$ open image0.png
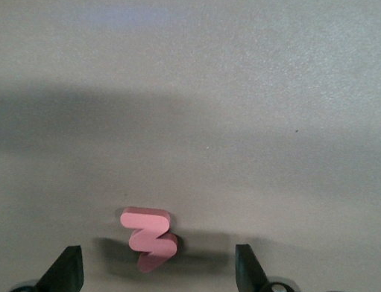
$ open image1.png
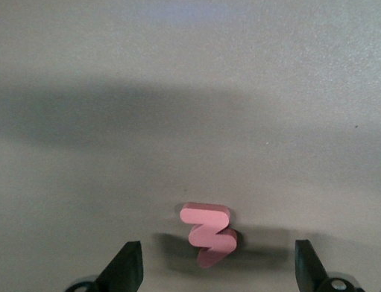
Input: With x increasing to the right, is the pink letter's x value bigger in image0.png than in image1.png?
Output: no
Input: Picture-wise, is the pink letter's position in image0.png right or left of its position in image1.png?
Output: left
